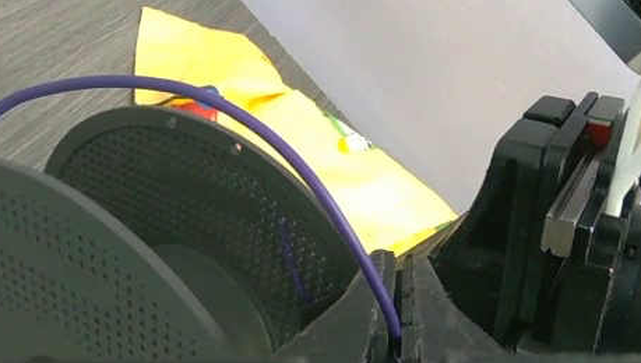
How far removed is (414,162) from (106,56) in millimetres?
307

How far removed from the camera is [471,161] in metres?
0.586

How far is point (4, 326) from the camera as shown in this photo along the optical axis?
21.7 cm

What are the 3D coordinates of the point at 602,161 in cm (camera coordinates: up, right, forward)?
(0.5, 6.6, 13.3)

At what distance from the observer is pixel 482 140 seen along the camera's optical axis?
567 millimetres

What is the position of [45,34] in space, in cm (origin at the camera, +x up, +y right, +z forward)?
(9.2, -16.9, 40.2)

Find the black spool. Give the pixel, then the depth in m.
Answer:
[134, 246], 0.168 m

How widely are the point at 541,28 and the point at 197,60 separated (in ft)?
0.899

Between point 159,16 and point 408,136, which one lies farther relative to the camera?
point 408,136

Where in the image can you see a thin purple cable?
(113, 83)

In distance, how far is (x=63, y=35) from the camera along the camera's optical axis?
0.411m

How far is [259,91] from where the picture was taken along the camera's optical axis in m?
0.443

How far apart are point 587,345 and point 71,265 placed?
0.463 feet

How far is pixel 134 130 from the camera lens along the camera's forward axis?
0.239 meters

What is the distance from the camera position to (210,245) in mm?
238

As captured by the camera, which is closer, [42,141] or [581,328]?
[581,328]

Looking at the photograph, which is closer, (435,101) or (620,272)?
(620,272)

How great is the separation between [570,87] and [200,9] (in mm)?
315

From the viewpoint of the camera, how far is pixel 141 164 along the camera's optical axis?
0.243m
